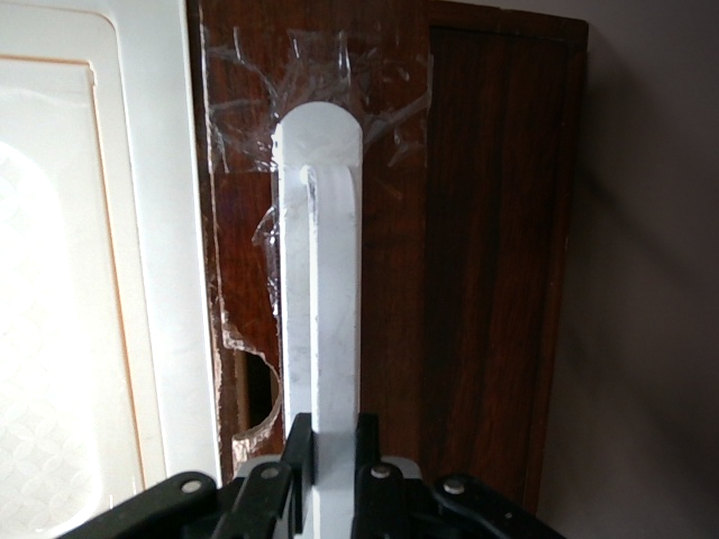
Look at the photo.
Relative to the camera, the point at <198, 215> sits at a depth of 20.5 cm.
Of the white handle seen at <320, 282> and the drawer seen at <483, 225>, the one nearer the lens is the white handle.
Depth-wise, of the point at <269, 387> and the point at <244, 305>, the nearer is the point at <244, 305>.
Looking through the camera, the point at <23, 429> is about 21.4 cm away.
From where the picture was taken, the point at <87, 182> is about 19.1 cm away.
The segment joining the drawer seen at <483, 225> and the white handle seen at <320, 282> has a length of 14.5 cm.
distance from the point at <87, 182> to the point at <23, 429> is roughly 12.8 cm
